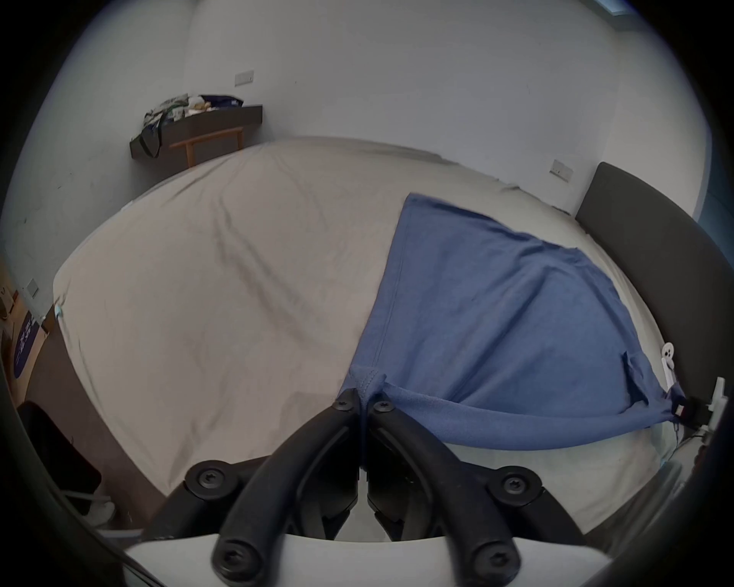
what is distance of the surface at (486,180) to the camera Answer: Depth: 86.6 cm.
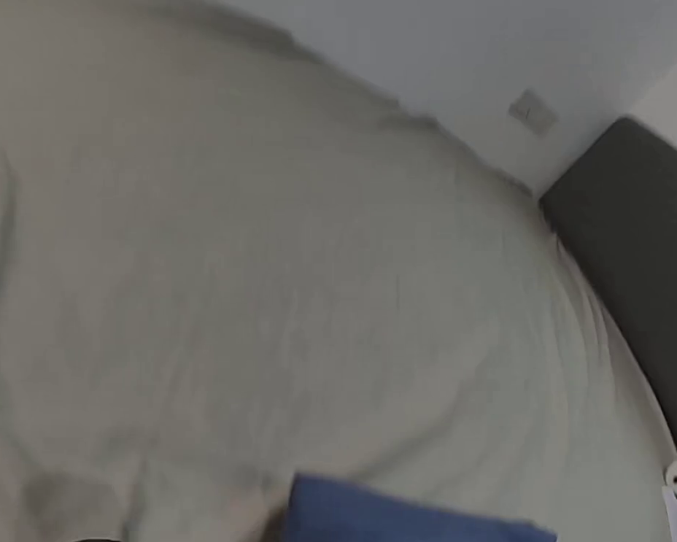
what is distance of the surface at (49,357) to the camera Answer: Depth: 20.0 cm.
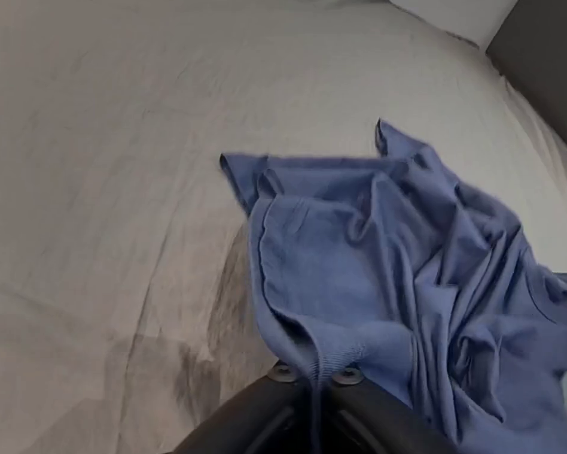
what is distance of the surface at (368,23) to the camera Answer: Depth: 74.1 cm.
